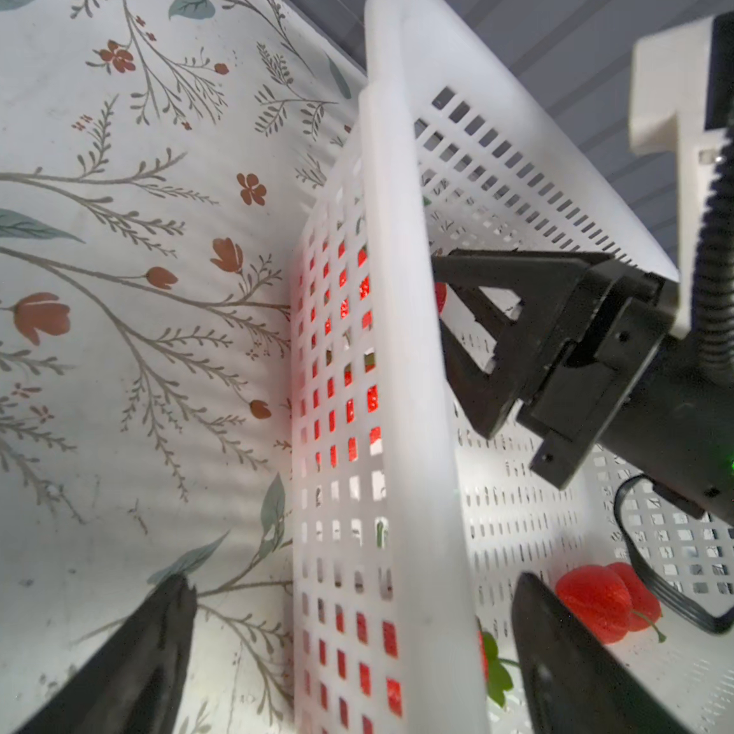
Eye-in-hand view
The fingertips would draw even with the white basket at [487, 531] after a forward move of 4.5 inches.
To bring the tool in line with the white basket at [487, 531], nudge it right.
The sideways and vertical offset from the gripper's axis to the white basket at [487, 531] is 3.1 inches to the right and 4.3 inches down.
